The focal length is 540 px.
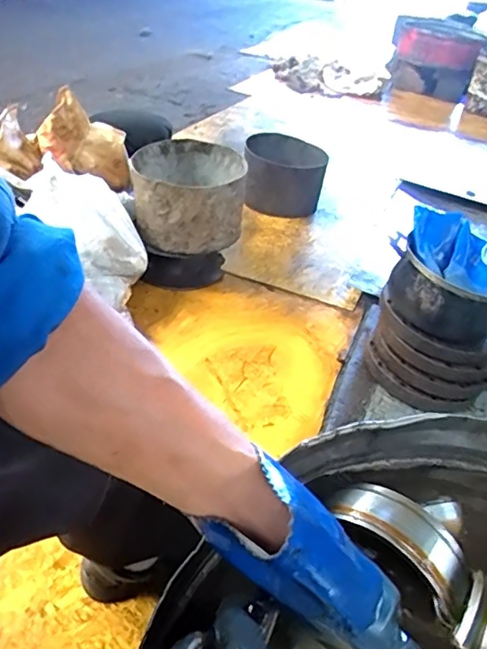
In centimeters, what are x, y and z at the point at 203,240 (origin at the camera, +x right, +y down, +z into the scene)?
(-9.7, -20.6, 131.6)

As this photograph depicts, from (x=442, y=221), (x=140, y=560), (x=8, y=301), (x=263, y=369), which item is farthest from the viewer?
(x=263, y=369)

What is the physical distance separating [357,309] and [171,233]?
522mm

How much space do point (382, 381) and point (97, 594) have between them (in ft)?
2.22

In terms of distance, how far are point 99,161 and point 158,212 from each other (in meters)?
0.26

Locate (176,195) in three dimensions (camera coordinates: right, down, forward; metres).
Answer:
(-0.153, -0.295, 1.228)

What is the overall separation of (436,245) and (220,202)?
0.50 metres

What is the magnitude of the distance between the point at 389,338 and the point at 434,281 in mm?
182

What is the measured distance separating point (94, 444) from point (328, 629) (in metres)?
0.19

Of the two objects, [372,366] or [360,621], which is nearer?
[360,621]

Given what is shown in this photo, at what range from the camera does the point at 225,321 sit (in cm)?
134.4

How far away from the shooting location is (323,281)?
1514 millimetres

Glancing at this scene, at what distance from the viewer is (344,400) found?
3.686 ft

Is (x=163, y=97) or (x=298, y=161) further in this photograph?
(x=163, y=97)

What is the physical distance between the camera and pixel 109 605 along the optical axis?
76.5 cm

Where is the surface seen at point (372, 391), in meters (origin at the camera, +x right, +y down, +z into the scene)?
(0.274, 0.143, 1.148)

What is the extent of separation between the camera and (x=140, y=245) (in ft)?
4.32

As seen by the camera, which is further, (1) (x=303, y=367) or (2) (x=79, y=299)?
(1) (x=303, y=367)

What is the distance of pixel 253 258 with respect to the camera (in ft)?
5.18

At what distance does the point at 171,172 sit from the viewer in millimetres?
1421

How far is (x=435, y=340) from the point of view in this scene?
1.05 m

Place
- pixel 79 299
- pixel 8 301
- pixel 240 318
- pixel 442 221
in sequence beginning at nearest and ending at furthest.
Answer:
pixel 8 301 → pixel 79 299 → pixel 442 221 → pixel 240 318

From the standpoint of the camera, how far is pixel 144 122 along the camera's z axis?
64.18 inches
